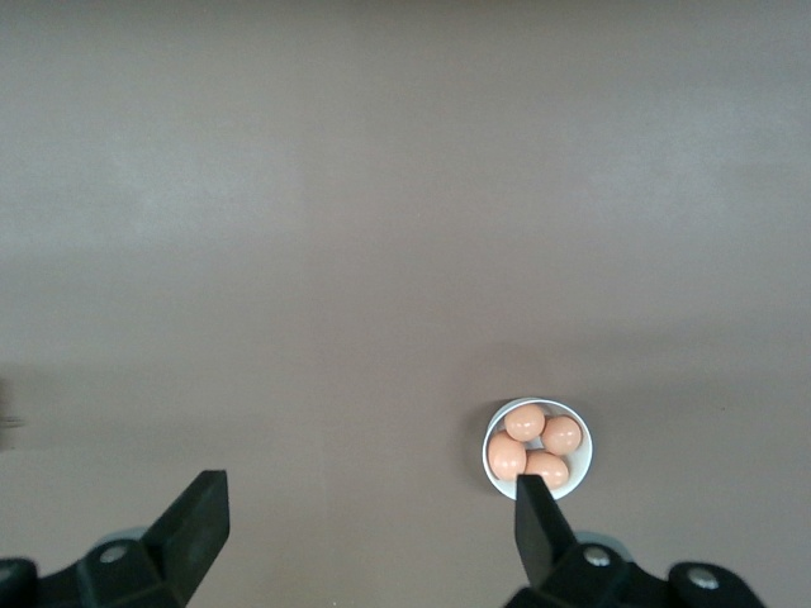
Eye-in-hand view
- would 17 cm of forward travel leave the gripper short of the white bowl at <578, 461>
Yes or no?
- yes
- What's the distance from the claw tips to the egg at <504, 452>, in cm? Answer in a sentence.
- From the end effector fingertips to the egg at <504, 452> it is 39.1 cm.
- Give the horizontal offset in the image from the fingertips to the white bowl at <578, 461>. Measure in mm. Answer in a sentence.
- Centering the tool tip on the white bowl at <578, 461> calls for a sideways translation of 200 mm to the right.
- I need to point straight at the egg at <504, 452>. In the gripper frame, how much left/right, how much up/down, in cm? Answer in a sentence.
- To center the egg at <504, 452> on the tool axis, the gripper moves 11.7 cm to the right and 13.9 cm down.
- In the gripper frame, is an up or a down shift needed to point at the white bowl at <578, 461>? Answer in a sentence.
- For pointing at the white bowl at <578, 461>, the required vertical shift in the tool frame is down.
